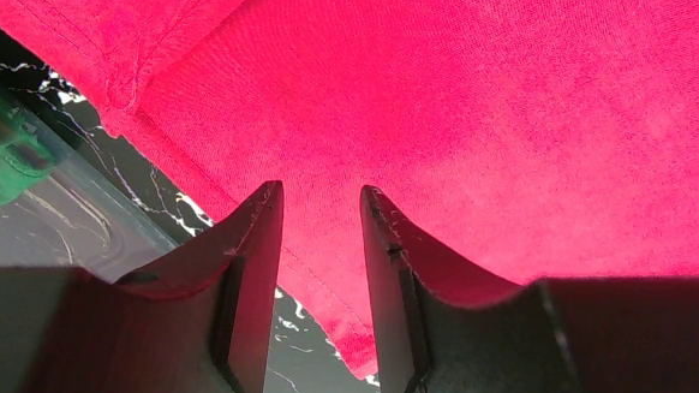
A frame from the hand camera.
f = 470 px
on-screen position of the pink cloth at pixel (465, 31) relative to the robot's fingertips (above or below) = Above.
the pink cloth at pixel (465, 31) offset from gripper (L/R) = Right 41 mm.
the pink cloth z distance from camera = 133 mm.
